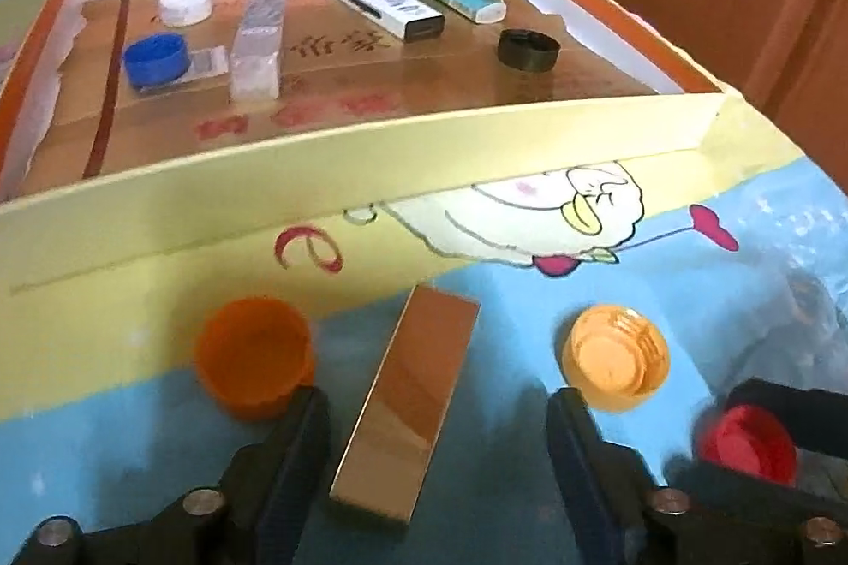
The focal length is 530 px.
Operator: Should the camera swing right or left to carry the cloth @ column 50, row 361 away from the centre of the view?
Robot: right
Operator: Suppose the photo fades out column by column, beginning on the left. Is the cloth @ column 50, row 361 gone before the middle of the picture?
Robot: yes
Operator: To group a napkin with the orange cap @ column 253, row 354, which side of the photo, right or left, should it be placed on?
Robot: left
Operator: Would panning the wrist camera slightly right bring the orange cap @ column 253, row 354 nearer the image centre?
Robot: no
